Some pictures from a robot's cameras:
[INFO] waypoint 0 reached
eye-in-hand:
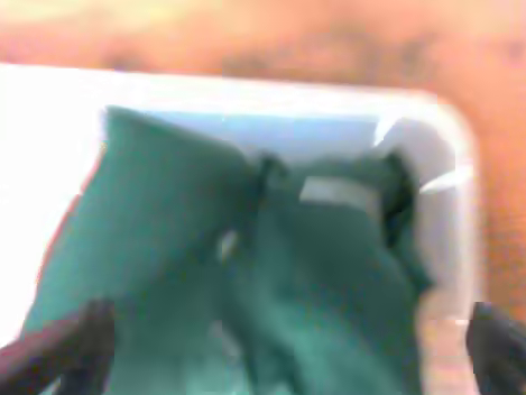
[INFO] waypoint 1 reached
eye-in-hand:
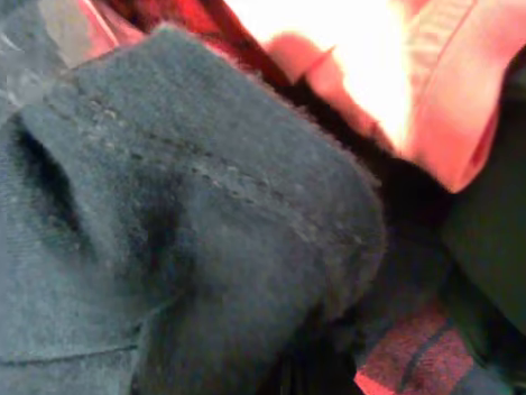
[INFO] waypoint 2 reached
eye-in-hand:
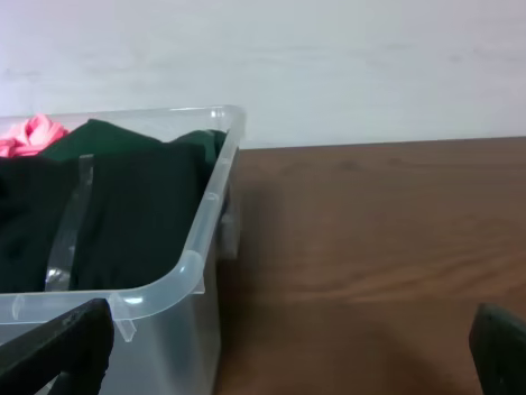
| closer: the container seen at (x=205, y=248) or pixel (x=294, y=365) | the container seen at (x=205, y=248) |
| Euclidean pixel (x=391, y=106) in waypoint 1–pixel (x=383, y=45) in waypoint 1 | 0.015 meters |
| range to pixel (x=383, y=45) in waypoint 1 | 0.085 meters |
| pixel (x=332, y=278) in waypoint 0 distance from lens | 0.142 meters |
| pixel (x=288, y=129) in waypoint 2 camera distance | 0.615 meters |
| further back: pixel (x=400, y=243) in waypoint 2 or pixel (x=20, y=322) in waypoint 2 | pixel (x=400, y=243) in waypoint 2 |
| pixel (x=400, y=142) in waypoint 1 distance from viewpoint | 0.087 meters |
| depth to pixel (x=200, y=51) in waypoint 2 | 0.559 meters |
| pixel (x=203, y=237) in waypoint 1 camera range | 0.083 meters |
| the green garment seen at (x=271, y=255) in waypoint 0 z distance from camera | 0.155 meters |
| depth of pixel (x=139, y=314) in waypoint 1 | 0.084 meters |
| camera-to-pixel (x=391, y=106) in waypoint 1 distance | 0.086 meters |
